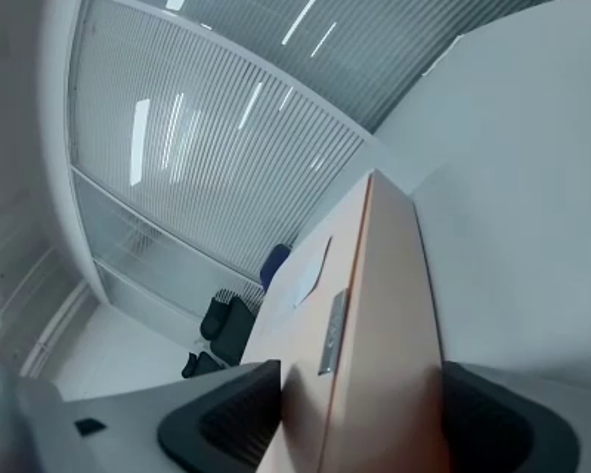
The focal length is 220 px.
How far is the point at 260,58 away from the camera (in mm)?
679

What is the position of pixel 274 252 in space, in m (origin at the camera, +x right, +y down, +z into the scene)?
(-0.103, 0.073, 1.082)

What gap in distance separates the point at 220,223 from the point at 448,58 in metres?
1.169

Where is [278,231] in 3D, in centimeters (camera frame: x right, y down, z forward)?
(-8.5, -2.6, 112.8)

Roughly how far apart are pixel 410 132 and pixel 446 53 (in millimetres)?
406

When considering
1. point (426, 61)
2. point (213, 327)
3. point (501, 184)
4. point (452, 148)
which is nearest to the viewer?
point (501, 184)

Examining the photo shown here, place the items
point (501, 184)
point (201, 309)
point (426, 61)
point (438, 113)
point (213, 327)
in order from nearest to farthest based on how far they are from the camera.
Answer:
1. point (501, 184)
2. point (438, 113)
3. point (426, 61)
4. point (213, 327)
5. point (201, 309)

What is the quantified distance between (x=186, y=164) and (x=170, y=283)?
3.711 ft

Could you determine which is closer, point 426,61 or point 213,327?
point 426,61

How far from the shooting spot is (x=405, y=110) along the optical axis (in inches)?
19.50

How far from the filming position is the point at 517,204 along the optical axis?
0.084 meters

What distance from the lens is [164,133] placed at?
3.234 feet

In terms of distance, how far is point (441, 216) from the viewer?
14.9 cm

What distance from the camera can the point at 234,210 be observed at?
1.128m

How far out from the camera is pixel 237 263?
4.460 feet

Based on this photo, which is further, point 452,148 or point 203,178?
point 203,178

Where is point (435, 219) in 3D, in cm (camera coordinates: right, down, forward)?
(10.9, -1.5, 15.3)

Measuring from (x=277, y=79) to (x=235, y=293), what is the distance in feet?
4.328

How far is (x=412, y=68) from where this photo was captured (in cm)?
57.1

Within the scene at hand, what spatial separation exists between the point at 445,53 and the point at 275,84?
0.563 meters

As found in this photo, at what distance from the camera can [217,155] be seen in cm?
98.0

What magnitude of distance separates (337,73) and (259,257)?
37.91 inches

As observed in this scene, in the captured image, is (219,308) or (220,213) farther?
(219,308)
